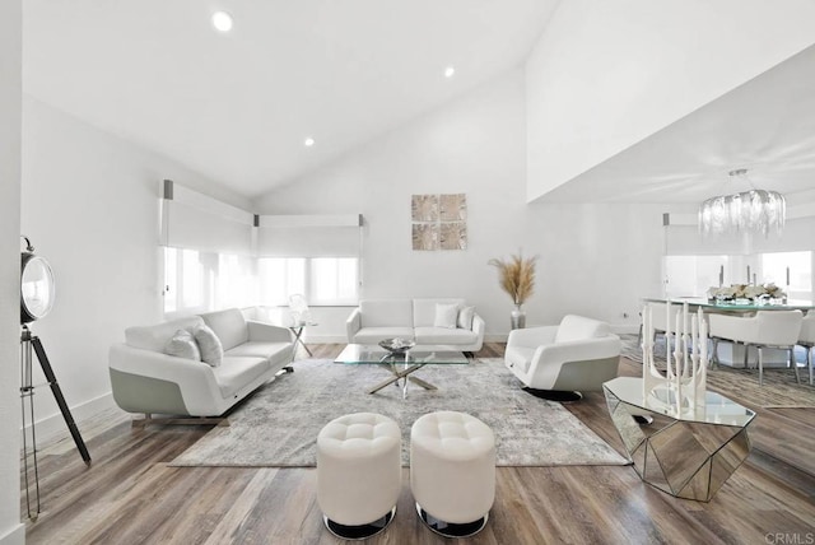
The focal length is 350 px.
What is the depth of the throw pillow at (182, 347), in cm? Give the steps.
Edge pixels: (164, 351), (200, 351)
Real size ~ 28.4 cm
Apparent size = 200 - 164 = 36 px
Depth = focal length * real size / apparent size = 350 * 28.4 / 36 = 276.1 cm
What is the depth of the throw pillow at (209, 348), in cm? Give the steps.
Edge pixels: (201, 324), (217, 367)
Real size ~ 38.9 cm
Apparent size = sqrt((217 - 201)**2 + (367 - 324)**2) = 46 px
Depth = focal length * real size / apparent size = 350 * 38.9 / 46 = 296.0 cm
